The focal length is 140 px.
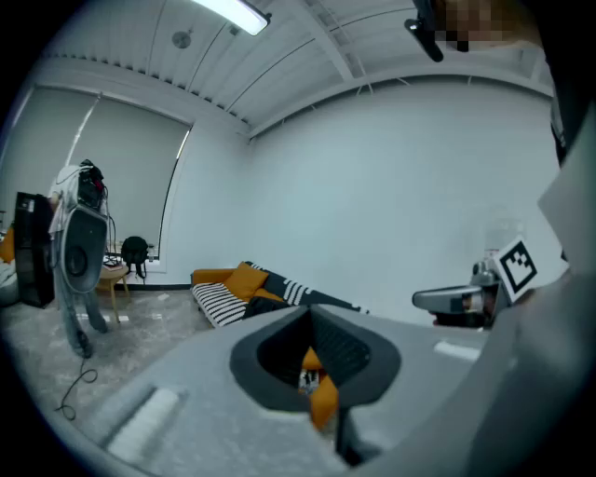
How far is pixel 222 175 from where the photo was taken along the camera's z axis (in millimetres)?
2021

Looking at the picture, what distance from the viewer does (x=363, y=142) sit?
3.569 feet

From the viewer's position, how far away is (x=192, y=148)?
5.252 ft

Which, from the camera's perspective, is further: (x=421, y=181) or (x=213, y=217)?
(x=213, y=217)

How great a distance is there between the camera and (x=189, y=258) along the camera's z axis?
5.818 ft

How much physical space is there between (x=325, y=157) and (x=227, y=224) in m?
1.818

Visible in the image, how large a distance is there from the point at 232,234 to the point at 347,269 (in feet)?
6.187

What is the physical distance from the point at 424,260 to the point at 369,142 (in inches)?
42.25

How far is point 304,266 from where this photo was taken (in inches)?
49.86

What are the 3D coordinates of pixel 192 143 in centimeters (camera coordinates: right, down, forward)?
(-170.7, -144.9, 157.8)

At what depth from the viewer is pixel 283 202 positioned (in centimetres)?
156.6

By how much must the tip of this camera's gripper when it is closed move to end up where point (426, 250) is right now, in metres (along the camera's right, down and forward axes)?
(0.779, 0.029, 0.627)

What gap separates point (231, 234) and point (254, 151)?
1509mm

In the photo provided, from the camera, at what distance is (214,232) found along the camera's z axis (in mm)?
2033

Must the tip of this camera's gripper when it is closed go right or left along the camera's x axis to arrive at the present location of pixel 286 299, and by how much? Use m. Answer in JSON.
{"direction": "left", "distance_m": 0.164}

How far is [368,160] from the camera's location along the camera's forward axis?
104.9 centimetres

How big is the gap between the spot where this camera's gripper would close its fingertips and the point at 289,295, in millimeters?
1209

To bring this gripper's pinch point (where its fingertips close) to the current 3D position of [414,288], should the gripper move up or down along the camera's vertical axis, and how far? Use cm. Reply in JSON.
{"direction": "down", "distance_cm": 27.8}

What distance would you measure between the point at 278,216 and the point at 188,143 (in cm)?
189.5

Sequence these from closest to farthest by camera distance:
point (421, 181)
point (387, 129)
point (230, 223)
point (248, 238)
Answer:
point (421, 181), point (387, 129), point (248, 238), point (230, 223)

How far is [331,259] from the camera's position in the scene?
3.710 feet

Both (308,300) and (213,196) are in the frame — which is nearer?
(308,300)

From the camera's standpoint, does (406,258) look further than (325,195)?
No

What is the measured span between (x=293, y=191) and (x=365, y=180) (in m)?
0.763

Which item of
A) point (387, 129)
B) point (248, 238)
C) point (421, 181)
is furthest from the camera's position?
point (248, 238)

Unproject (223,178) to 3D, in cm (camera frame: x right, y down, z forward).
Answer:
(-133.3, -97.6, 203.9)

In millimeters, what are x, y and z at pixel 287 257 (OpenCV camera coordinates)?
(-166, 206, 1409)
